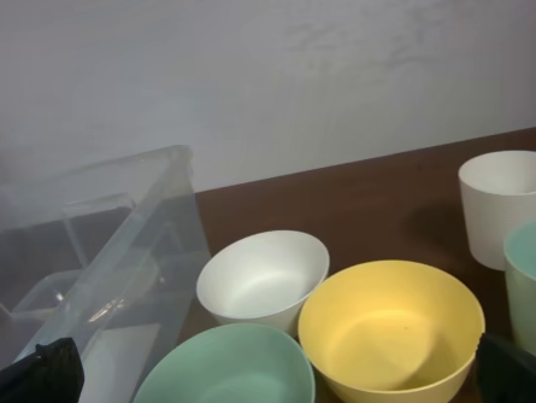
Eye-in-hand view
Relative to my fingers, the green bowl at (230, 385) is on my left.
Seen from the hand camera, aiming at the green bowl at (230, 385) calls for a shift down.
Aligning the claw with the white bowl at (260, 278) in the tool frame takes 1.0 cm left and 15.4 cm down.
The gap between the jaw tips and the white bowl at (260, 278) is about 30.9 cm.
